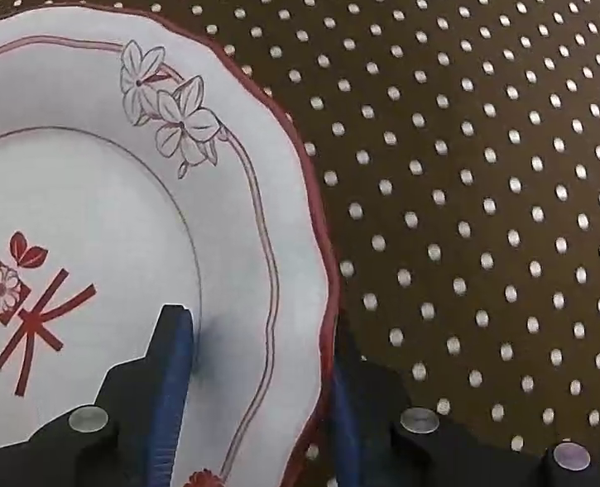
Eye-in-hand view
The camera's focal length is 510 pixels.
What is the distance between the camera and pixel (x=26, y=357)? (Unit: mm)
124 mm
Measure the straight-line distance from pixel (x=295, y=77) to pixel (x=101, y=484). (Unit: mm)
132 mm
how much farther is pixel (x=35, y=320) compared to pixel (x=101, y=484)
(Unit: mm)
61 mm
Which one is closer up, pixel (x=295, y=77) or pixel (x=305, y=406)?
pixel (x=305, y=406)
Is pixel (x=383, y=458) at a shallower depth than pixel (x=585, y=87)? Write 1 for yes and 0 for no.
1
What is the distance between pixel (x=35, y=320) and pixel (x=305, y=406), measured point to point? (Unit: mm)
81 mm
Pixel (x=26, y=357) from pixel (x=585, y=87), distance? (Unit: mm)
201 mm
